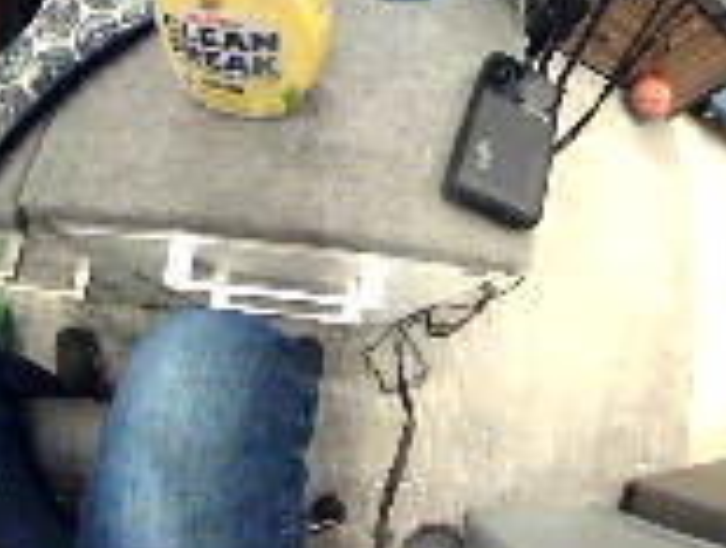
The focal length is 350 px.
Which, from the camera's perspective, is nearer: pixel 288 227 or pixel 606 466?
pixel 288 227

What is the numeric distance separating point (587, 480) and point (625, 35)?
1615 millimetres

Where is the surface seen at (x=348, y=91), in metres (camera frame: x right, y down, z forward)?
(-0.015, -0.137, 0.257)

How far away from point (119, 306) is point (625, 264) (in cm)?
141.6

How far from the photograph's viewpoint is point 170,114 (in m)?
0.235

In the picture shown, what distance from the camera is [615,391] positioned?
2.725ft

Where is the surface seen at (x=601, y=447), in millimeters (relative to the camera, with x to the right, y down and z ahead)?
(671, 489, 776)

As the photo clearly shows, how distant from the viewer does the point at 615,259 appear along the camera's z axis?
37.82 inches

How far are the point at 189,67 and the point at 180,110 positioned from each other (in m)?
0.050

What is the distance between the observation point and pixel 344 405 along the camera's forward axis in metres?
0.758

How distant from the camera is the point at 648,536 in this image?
1.535 ft

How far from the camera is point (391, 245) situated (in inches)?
9.18

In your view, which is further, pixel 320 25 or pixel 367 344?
pixel 367 344

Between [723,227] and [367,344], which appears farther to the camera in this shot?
[723,227]

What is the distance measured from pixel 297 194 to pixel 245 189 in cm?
3.3

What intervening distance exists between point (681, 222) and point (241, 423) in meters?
1.620

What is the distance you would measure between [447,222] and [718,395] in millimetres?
1556

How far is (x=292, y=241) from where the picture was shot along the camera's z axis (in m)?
0.235

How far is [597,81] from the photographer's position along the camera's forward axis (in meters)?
1.176

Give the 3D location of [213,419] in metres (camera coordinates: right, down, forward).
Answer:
(-0.095, 0.085, 0.202)

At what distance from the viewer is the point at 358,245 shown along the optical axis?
23.5cm

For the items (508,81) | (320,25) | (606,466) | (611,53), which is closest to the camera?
(320,25)

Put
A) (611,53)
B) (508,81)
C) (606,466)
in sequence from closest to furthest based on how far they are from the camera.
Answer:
(508,81) < (606,466) < (611,53)
